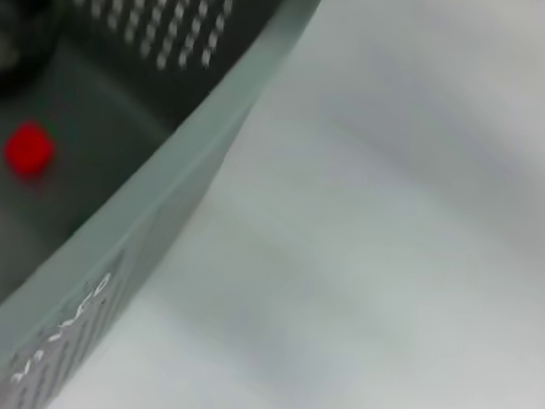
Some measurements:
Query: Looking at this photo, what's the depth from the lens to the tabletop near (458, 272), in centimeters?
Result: 45.8 centimeters
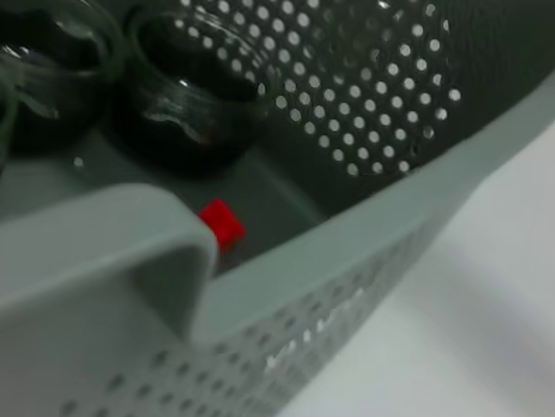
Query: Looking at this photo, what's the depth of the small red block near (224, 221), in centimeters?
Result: 37.6 centimeters
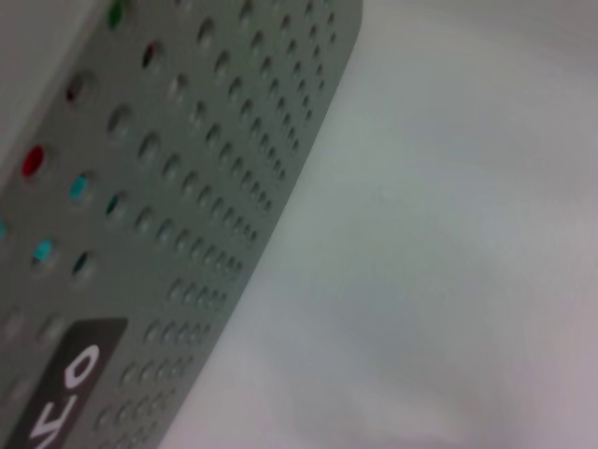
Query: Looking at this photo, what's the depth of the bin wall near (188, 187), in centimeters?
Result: 10.8 centimeters
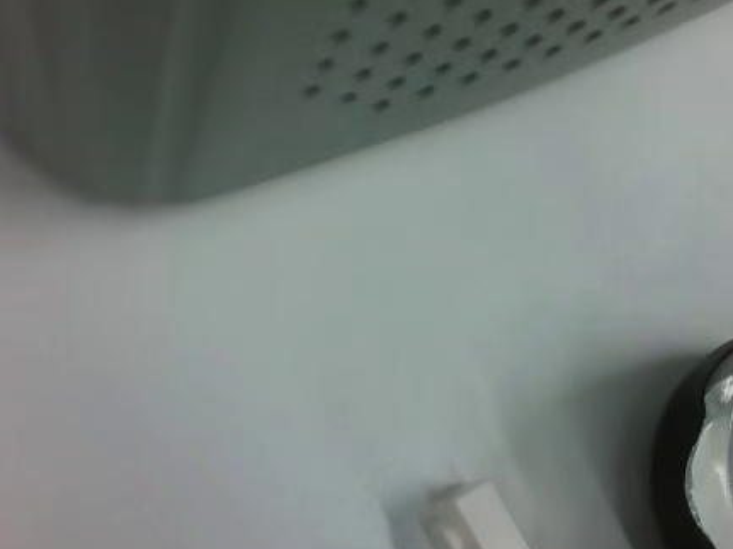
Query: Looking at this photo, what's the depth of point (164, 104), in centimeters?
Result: 17.0 centimeters
